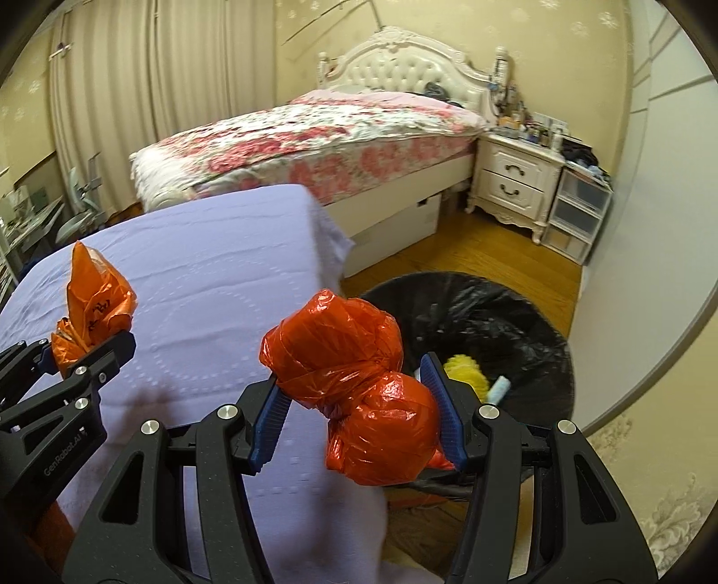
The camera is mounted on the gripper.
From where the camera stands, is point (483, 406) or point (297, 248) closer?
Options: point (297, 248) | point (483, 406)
point (483, 406)

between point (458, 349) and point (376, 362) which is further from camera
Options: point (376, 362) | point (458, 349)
point (458, 349)

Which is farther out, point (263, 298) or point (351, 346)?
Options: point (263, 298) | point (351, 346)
point (263, 298)

